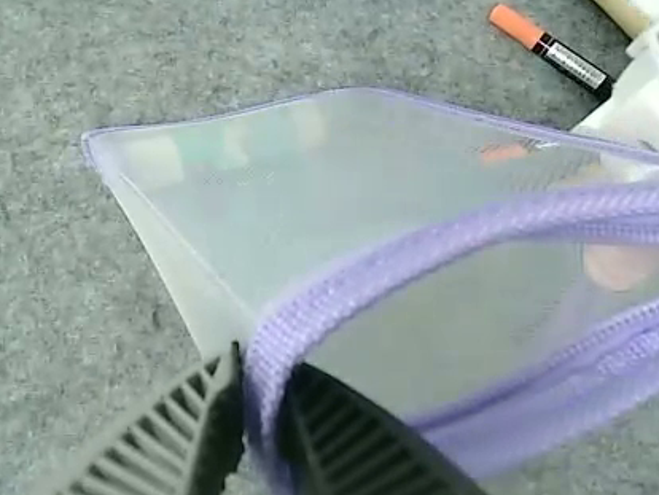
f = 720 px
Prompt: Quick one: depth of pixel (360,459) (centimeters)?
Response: 10.1cm

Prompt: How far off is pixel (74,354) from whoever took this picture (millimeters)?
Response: 280mm

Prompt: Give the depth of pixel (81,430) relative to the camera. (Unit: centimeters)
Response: 27.2cm

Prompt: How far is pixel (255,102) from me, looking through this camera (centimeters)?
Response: 32.1cm

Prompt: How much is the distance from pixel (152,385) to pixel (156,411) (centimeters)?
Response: 17.7cm

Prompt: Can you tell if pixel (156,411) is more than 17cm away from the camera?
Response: No

